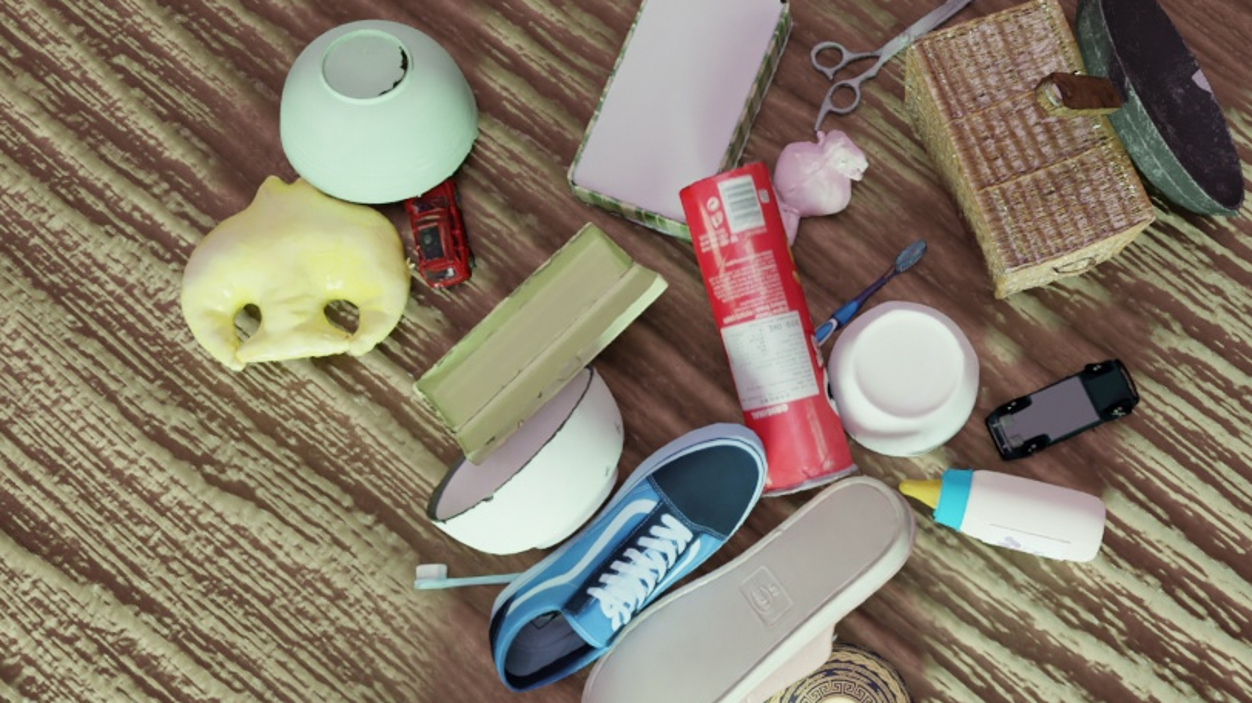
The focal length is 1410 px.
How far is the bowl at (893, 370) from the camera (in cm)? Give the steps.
Endpoints: (902, 301), (902, 457)
Physical span ≈ 11.4 cm
Span in the image = 457 − 301 = 156 px
Distance = focal length × physical span / span in the image = 1410 × 11.4 / 156 = 103.0 cm
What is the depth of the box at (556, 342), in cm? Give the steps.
Endpoints: (445, 424), (630, 255)
Physical span ≈ 18.3 cm
Span in the image = √((630 − 445)² + (424 − 255)²) = 251 px
Distance = focal length × physical span / span in the image = 1410 × 18.3 / 251 = 102.8 cm
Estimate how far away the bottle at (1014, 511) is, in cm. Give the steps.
Endpoints: (899, 484), (1103, 534)
Physical span ≈ 15.1 cm
Span in the image = √((1103 − 899)² + (534 − 484)²) = 210 px
Distance = focal length × physical span / span in the image = 1410 × 15.1 / 210 = 101.4 cm
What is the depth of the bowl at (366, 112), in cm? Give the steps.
Endpoints: (280, 112), (477, 112)
Physical span ≈ 14.9 cm
Span in the image = 477 − 280 = 197 px
Distance = focal length × physical span / span in the image = 1410 × 14.9 / 197 = 106.6 cm
